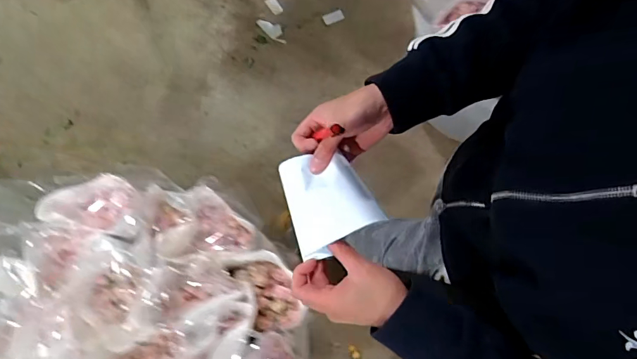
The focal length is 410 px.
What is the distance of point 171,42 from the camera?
1.527 m

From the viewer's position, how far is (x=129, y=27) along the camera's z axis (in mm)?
1490

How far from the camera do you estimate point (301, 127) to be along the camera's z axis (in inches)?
17.42

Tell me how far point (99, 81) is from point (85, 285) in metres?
0.958

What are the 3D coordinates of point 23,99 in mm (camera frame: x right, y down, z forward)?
(-1039, -280, 1447)

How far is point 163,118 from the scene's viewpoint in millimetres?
1463

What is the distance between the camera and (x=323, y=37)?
1.558 meters

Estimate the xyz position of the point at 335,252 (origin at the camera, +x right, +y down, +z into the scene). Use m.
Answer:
(0.017, 0.071, 0.399)

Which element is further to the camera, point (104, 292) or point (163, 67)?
point (163, 67)

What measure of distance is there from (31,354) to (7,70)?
1175mm

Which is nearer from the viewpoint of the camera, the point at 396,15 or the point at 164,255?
the point at 164,255

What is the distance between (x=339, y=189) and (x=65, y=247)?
2.084ft

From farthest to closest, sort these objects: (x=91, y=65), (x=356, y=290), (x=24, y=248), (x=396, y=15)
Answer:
(x=396, y=15) > (x=91, y=65) > (x=24, y=248) > (x=356, y=290)

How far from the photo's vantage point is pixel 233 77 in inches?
60.11

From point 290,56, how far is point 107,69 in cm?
65.9

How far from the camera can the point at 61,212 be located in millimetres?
768

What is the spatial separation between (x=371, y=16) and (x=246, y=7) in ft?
1.629

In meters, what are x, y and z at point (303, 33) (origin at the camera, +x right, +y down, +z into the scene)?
(-0.056, -0.550, 1.545)

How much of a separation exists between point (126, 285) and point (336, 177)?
24.06 inches

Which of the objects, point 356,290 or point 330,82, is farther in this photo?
point 330,82

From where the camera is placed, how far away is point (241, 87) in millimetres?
1527

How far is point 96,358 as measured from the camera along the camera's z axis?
0.715 meters

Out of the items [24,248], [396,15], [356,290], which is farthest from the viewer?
[396,15]
